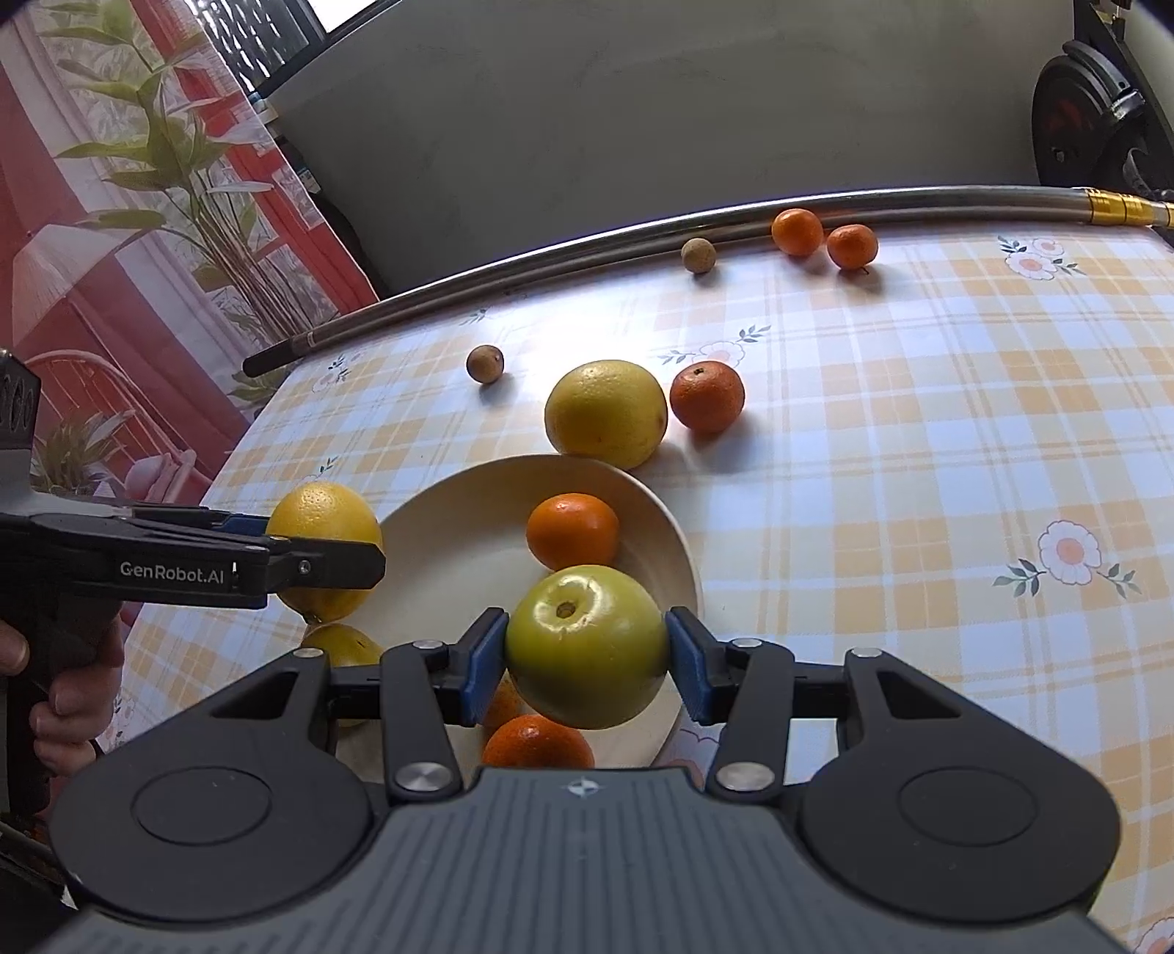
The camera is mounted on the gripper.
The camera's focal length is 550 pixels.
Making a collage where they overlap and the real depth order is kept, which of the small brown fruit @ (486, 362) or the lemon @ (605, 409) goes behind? The small brown fruit
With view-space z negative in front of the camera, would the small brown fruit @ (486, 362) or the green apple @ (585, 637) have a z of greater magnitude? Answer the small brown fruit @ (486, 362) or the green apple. The small brown fruit
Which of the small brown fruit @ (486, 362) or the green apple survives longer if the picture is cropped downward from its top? The green apple
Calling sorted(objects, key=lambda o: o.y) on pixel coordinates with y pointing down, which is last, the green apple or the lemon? The green apple
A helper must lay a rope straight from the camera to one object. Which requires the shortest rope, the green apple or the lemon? The green apple
